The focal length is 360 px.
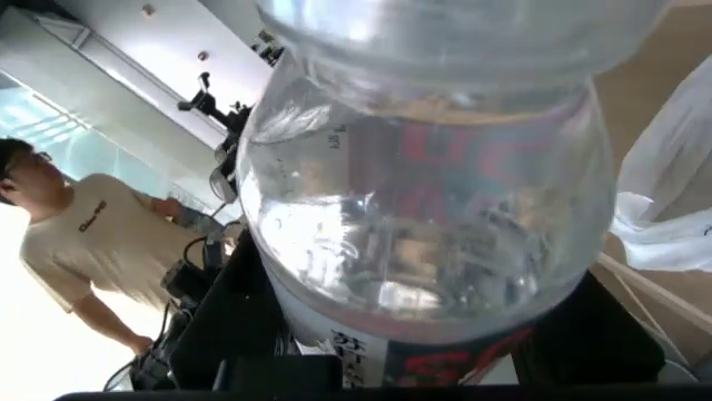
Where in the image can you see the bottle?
(433, 212)

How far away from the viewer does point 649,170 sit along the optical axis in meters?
0.51

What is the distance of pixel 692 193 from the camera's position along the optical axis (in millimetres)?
485

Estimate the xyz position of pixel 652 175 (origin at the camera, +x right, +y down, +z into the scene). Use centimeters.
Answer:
(40.9, -3.1, 50.2)

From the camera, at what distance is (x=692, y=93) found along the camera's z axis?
0.53 metres

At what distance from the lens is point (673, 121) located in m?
0.52

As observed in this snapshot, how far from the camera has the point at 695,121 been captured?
51.4cm

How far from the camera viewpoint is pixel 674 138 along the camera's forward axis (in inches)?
20.22

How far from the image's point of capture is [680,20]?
677 millimetres

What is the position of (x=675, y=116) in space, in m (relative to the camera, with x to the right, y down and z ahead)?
(0.458, -0.117, 0.522)

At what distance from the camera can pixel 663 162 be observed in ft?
1.67
